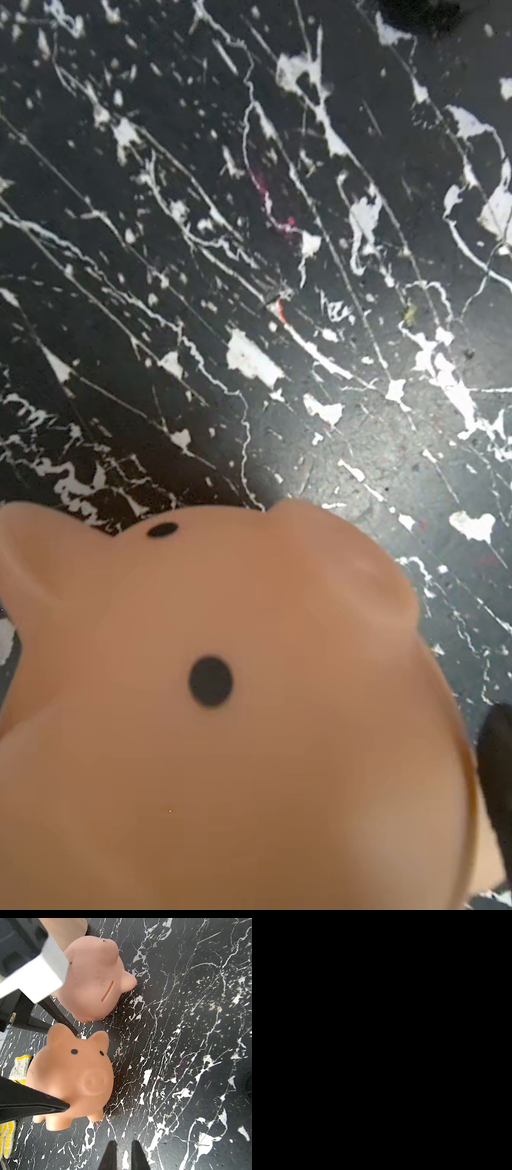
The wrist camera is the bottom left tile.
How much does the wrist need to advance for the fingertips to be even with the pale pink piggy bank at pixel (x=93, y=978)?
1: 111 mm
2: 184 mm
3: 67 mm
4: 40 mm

2

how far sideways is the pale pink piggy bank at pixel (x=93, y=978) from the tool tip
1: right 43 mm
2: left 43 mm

2

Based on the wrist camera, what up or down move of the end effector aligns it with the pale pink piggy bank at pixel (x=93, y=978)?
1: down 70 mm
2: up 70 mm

2

